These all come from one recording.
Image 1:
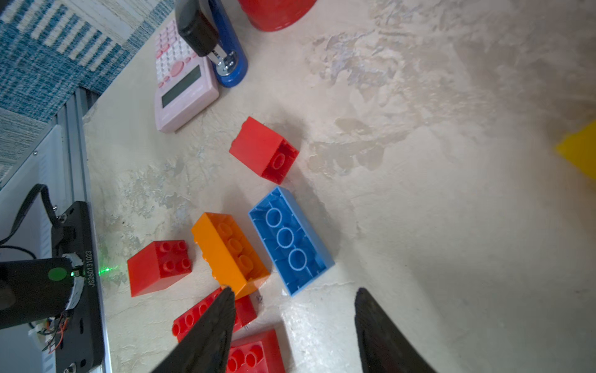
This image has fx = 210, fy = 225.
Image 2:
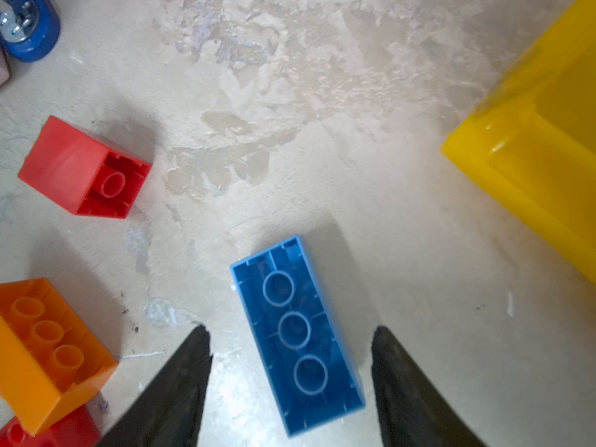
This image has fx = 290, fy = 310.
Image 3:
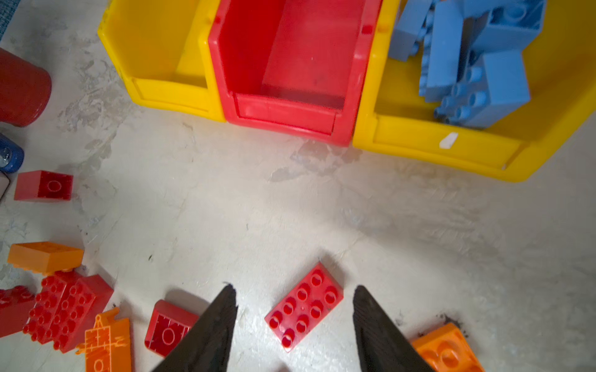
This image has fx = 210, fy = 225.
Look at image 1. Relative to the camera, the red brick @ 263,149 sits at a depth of 15.8 centimetres.
